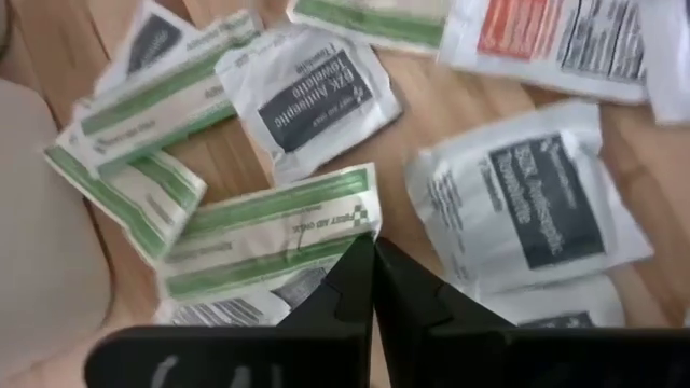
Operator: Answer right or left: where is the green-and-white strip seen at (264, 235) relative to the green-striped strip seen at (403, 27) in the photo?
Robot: Left
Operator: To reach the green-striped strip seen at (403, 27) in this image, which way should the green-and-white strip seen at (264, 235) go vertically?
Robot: Up
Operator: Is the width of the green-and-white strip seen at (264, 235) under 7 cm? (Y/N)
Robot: Y
